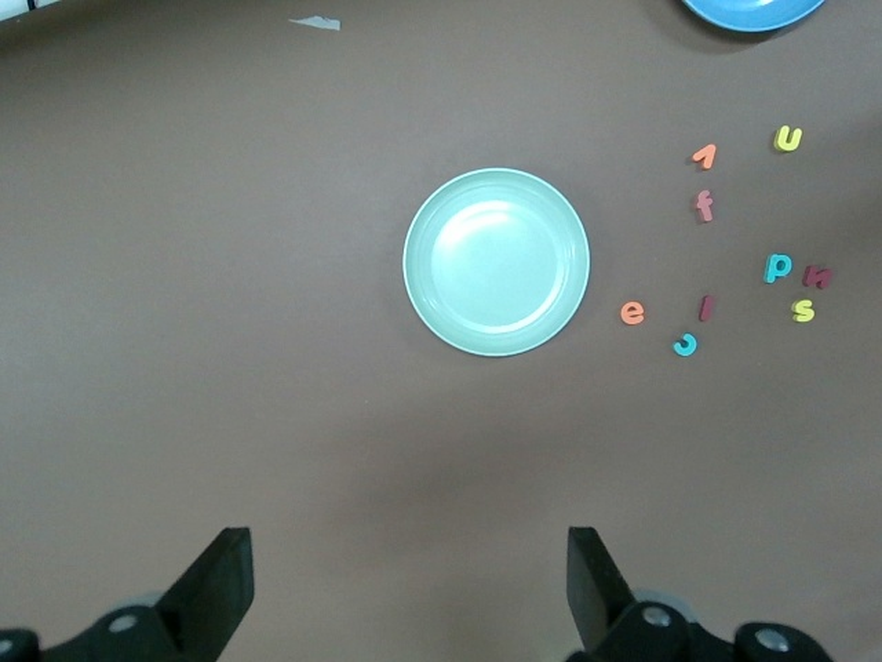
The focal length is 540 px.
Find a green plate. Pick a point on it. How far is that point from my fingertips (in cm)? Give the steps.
Where the fingertips would meet: at (411, 539), depth ≈ 16.4 cm
Green plate: at (496, 262), depth ≈ 58.4 cm
Ahead = object depth − fingertip depth = 58.4 − 16.4 = 42.0 cm
Right of the fingertips ≈ 6.7 cm
Down from the fingertips ≈ -14.3 cm
Total distance = √(ahead² + right² + down²) = √(42.0² + 6.7² + (-14.3)²) = 44.9 cm
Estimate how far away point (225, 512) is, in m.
0.627
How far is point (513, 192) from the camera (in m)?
0.568
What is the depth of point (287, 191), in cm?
58.1
